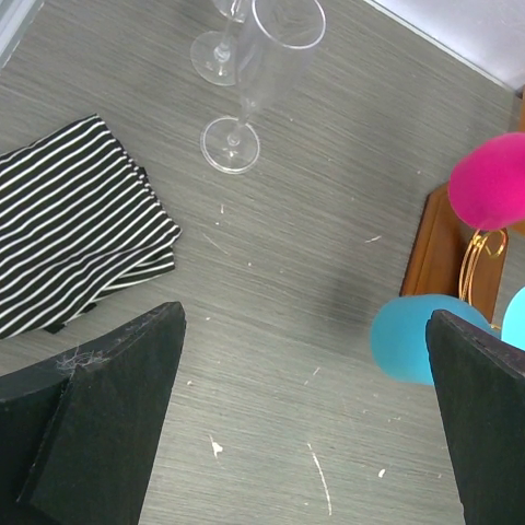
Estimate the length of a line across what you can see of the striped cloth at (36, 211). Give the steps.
Actual size ~ 16.0 cm
Opposite edges: (11, 153), (81, 312)
Size in pixels = sqrt((81 - 11)**2 + (312 - 153)**2) = 174 px
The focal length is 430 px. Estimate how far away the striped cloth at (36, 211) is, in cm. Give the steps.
Depth = focal length * actual size / size in pixels = 430 * 16.0 / 174 = 39.5 cm
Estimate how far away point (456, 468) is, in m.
0.120
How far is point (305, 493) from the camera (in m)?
0.444
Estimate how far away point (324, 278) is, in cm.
49.6
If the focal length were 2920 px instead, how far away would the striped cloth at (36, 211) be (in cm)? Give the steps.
Depth = focal length * actual size / size in pixels = 2920 * 16.0 / 174 = 268.5 cm
